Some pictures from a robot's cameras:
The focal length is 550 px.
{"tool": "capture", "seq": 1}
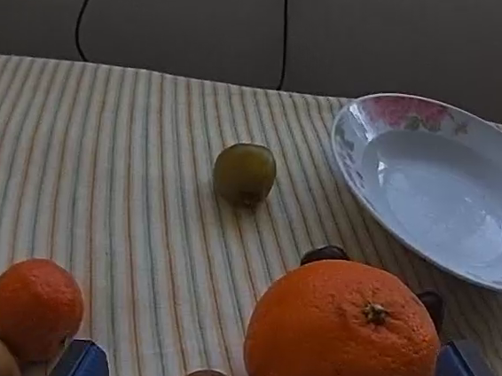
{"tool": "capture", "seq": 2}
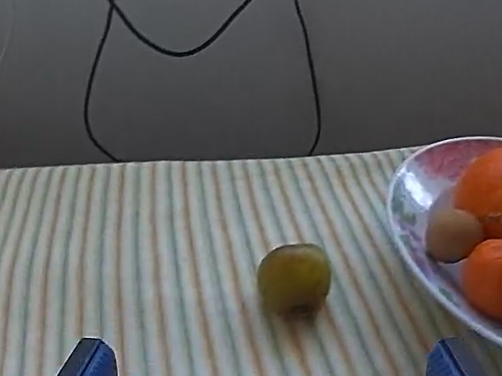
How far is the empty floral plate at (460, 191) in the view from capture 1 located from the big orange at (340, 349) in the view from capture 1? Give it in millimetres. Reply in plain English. Somewhere around 215 mm.
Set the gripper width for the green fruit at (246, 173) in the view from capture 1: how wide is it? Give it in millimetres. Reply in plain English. Maybe 33 mm.
